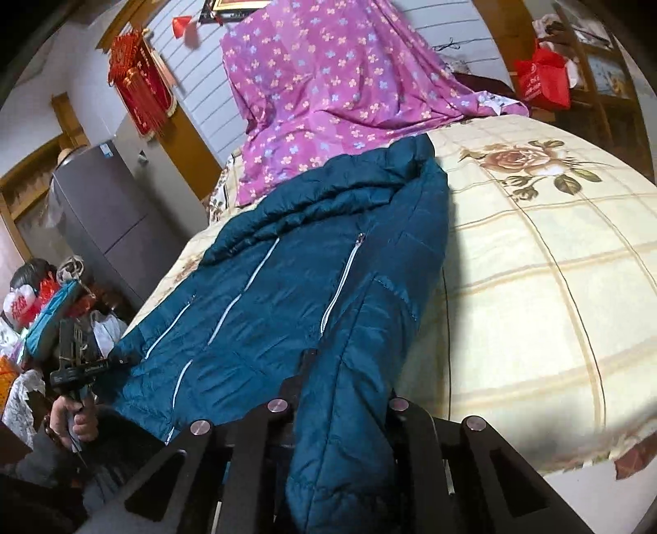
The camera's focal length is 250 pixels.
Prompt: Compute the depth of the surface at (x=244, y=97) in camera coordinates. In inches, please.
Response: 37

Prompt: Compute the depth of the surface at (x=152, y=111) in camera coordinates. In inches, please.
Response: 40

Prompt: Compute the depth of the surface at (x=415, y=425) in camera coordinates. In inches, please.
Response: 3

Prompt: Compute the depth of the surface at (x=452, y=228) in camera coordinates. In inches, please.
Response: 10

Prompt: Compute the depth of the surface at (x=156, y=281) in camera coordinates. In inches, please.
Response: 54

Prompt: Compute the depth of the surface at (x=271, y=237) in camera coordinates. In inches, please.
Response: 17

